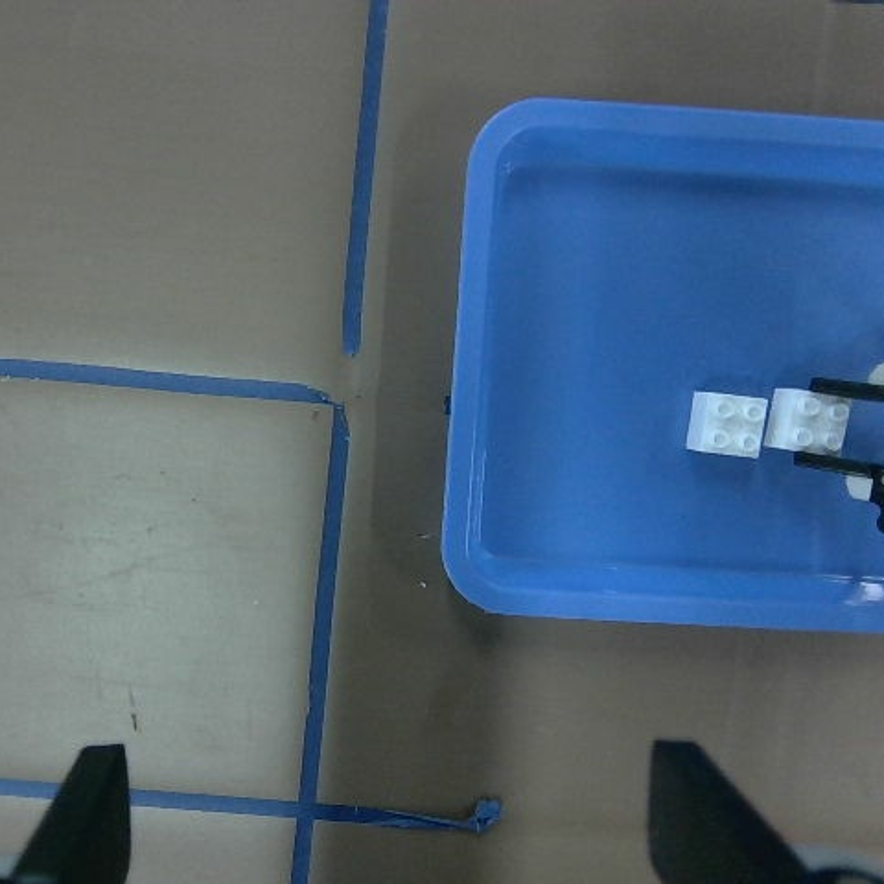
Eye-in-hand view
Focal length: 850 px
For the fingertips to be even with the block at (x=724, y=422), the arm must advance 30.3cm.
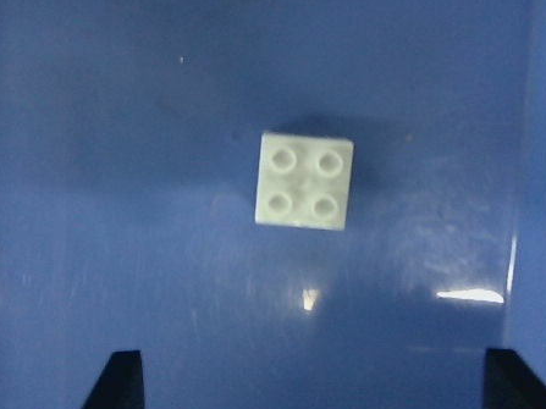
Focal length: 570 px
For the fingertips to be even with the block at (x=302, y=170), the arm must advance 4.7cm.
